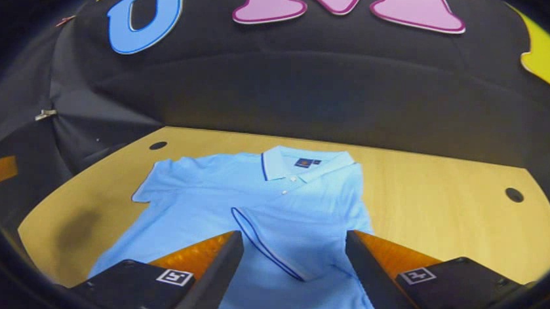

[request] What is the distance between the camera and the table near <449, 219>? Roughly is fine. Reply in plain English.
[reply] From the lens, the table near <449, 219> is about 20 cm away.
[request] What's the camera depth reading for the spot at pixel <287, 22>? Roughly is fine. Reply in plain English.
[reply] The camera is separated from the spot at pixel <287, 22> by 25 cm.
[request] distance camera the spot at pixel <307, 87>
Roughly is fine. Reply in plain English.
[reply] The picture puts the spot at pixel <307, 87> at a depth of 35 cm.
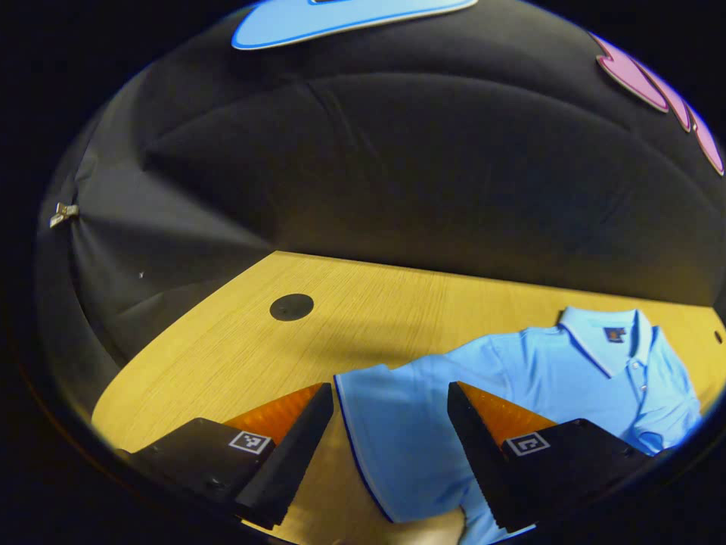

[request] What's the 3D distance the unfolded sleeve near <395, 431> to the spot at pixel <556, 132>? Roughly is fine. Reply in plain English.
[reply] In the real scene, the unfolded sleeve near <395, 431> and the spot at pixel <556, 132> are separated by 29 cm, point to point.
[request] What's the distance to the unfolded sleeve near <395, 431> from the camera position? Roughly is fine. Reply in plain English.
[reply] The estimated depth of the unfolded sleeve near <395, 431> from the camera is 13 cm.
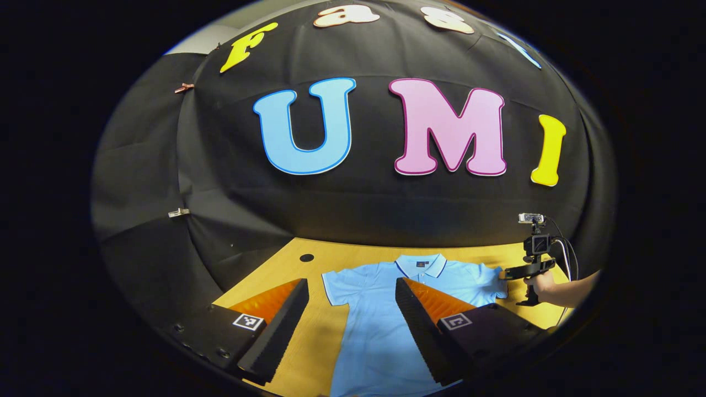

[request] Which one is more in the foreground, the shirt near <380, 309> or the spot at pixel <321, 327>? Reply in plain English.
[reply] For the shirt near <380, 309> versus the spot at pixel <321, 327>, closer to the camera is the spot at pixel <321, 327>.
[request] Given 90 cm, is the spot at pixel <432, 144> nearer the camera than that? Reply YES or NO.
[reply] YES
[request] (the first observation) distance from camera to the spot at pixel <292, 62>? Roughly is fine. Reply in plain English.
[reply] The spot at pixel <292, 62> has a depth from the camera of 31 cm.
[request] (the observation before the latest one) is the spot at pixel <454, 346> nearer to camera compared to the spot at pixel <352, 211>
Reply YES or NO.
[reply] YES
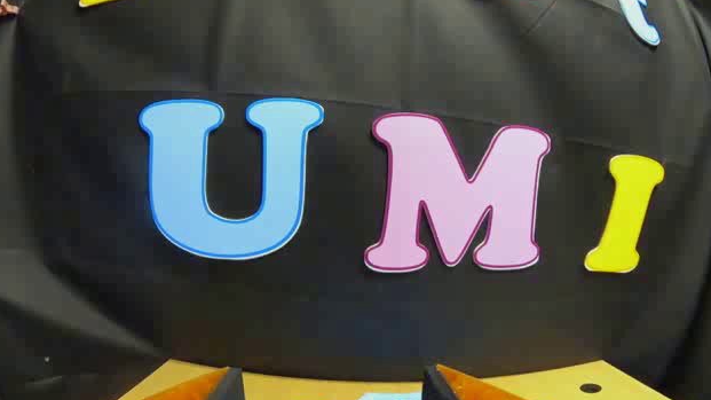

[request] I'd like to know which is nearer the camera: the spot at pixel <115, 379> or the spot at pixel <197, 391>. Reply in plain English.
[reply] Between the spot at pixel <115, 379> and the spot at pixel <197, 391>, the lens is nearest to the spot at pixel <197, 391>.
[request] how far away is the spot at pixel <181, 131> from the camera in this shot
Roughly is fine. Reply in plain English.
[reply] The distance between the lens and the spot at pixel <181, 131> is 59 cm.
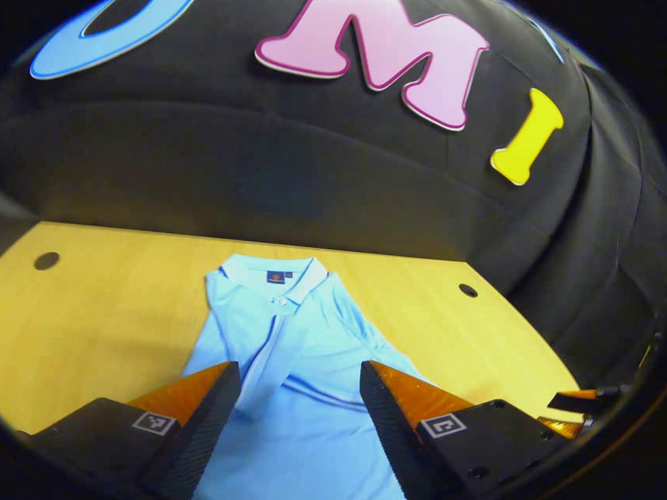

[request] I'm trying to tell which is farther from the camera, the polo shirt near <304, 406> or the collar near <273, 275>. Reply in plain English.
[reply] Of the two, the polo shirt near <304, 406> and the collar near <273, 275>, the farther is the collar.
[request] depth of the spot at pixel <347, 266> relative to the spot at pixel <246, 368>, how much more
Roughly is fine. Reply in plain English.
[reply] How much farther the spot at pixel <347, 266> is than the spot at pixel <246, 368> from the camera: 24 cm.
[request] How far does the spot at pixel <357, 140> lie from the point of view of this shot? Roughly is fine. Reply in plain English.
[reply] The distance between the camera and the spot at pixel <357, 140> comes out to 32 cm.
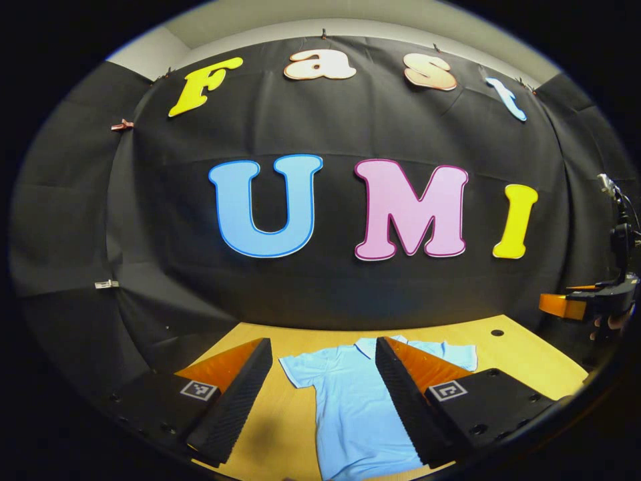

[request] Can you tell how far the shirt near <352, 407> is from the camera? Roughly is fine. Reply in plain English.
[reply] The distance from the camera to the shirt near <352, 407> is 32 cm.
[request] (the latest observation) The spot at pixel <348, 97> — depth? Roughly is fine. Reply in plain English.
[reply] The depth of the spot at pixel <348, 97> is 52 cm.
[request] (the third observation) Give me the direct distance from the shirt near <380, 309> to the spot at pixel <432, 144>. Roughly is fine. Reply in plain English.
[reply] The shirt near <380, 309> and the spot at pixel <432, 144> sit about 48 cm from each other.
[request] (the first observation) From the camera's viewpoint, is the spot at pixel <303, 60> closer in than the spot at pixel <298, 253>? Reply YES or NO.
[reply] NO
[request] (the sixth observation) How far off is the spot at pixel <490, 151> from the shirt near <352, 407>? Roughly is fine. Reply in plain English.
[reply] The segment joining the shirt near <352, 407> and the spot at pixel <490, 151> has a length of 92 cm.
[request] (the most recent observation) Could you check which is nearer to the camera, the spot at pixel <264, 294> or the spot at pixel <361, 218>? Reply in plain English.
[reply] Of the spot at pixel <361, 218> and the spot at pixel <264, 294>, the one nearer the lens is the spot at pixel <361, 218>.
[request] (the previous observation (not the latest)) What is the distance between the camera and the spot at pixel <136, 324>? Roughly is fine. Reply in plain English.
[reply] The camera sees the spot at pixel <136, 324> at a depth of 20 cm.
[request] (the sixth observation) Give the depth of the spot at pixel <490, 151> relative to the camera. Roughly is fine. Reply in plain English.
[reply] The distance from the camera to the spot at pixel <490, 151> is 49 cm.
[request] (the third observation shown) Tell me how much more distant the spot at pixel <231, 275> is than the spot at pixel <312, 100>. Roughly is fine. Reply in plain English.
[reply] Measured from the camera, the spot at pixel <231, 275> sits behind the spot at pixel <312, 100> by 21 cm.
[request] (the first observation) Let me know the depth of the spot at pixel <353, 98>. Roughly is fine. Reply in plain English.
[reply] The distance between the lens and the spot at pixel <353, 98> is 33 cm.
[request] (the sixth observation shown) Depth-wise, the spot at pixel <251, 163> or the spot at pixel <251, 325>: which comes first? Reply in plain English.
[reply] Comparing how far the spot at pixel <251, 163> and the spot at pixel <251, 325> are from the camera, the nearer is the spot at pixel <251, 163>.
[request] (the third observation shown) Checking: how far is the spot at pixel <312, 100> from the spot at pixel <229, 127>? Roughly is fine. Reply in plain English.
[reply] The vector from the spot at pixel <312, 100> to the spot at pixel <229, 127> has a length of 36 cm.
